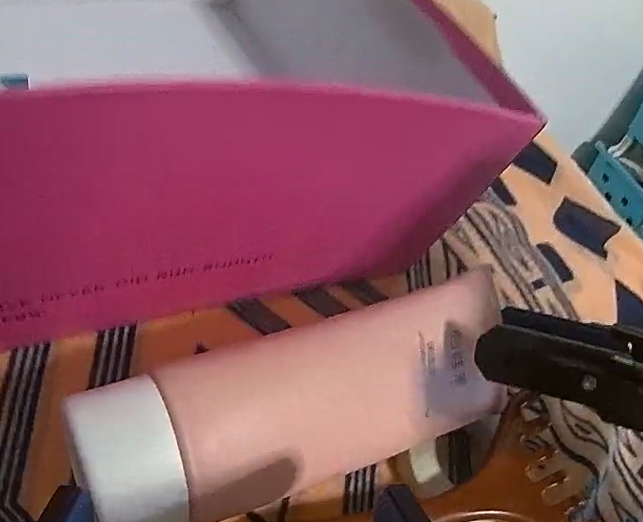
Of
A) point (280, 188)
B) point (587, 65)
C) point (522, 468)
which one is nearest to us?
point (280, 188)

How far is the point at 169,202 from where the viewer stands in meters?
0.131

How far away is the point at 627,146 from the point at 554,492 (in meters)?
0.806

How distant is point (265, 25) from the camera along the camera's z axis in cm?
31.5

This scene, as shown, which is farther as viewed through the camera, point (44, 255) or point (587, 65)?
point (587, 65)

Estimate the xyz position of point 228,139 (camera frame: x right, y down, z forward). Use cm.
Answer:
(-2.1, -2.9, 12.2)

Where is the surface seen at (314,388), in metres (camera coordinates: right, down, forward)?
(-0.001, 0.034, 0.139)

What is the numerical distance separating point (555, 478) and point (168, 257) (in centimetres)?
16.5

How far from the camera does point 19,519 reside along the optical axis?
11.9 cm

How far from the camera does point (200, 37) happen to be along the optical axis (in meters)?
0.306

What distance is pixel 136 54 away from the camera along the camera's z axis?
0.884 feet

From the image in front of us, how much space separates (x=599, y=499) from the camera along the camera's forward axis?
8.54 inches

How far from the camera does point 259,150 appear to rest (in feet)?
0.430

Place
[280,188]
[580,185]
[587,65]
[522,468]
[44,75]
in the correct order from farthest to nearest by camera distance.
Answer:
[587,65]
[580,185]
[44,75]
[522,468]
[280,188]

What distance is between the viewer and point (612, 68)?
0.687 metres

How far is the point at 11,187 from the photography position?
0.322 feet

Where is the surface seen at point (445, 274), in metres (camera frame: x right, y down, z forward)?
(0.062, 0.005, 0.265)

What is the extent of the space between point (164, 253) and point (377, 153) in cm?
6.8

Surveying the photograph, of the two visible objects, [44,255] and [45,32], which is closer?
[44,255]

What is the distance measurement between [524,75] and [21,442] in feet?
2.196

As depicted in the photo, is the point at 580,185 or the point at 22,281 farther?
the point at 580,185

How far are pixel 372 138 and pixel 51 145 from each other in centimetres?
8.6

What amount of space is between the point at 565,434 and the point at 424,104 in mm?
175
